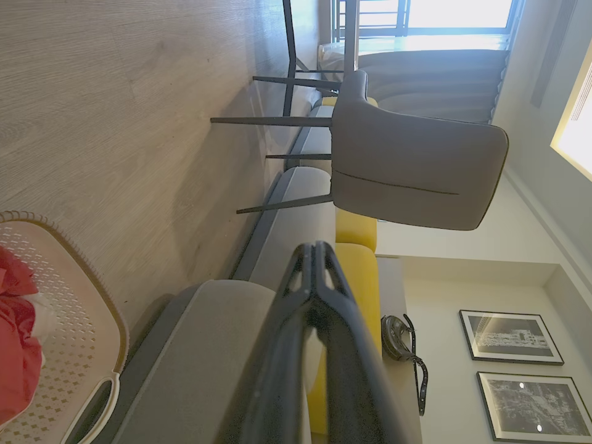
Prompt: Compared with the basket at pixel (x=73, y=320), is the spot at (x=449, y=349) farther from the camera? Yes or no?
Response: yes

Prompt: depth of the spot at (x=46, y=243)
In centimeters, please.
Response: 38.9 centimeters

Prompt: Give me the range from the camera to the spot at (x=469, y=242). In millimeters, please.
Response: 2724 millimeters

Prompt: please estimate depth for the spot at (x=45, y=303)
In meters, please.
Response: 0.451 meters

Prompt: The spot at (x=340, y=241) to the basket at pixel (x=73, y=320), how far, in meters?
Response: 1.915 meters

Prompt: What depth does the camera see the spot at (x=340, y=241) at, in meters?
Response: 2.265 meters

